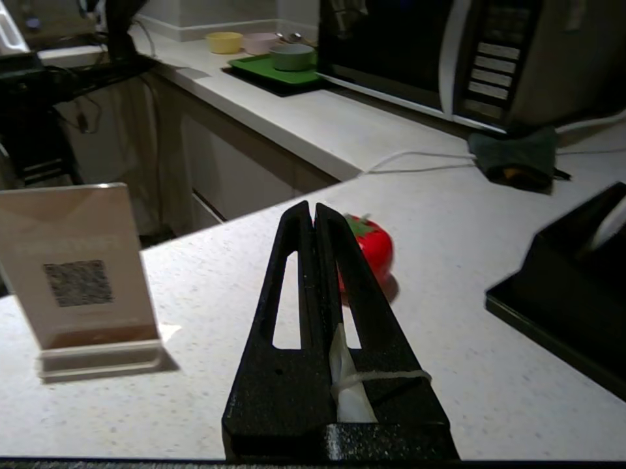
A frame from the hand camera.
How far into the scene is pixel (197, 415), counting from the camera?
313mm from the camera.
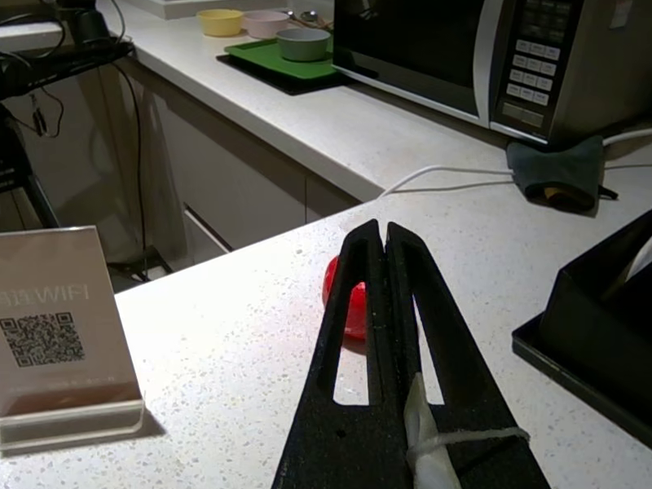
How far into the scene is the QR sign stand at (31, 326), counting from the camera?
342mm from the camera.
